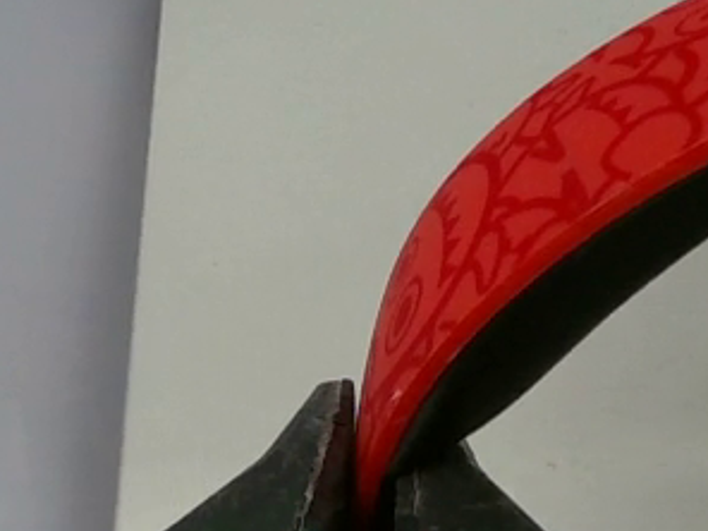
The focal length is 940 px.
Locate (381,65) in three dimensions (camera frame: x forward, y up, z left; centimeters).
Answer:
(60.7, 12.7, -1.9)

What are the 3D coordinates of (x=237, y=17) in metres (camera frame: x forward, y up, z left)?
(0.713, 0.183, 0.085)

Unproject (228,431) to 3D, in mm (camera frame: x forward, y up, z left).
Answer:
(612, -108, 80)

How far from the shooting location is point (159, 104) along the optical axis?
749 mm

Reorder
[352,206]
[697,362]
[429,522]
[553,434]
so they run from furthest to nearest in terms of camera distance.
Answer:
[352,206]
[553,434]
[697,362]
[429,522]

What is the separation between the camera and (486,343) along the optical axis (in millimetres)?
101

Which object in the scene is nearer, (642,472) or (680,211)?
(680,211)

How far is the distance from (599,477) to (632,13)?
24.5 cm

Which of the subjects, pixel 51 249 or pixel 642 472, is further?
pixel 51 249

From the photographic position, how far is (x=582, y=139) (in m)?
0.095

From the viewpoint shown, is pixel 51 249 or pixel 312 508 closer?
pixel 312 508

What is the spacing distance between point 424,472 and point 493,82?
46.6 cm

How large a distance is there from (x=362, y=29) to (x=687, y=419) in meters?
0.337

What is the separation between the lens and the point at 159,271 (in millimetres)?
699

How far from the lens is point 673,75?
0.299ft

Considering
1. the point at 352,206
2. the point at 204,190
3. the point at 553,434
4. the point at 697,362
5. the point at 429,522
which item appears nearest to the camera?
the point at 429,522

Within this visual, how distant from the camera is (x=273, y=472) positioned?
105 mm

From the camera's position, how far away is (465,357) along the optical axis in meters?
0.101

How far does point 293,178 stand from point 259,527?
0.551m

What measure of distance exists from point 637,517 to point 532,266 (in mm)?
373

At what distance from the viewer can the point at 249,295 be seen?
2.067 feet

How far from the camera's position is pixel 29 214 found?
0.691 meters

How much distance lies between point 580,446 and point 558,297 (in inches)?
14.84
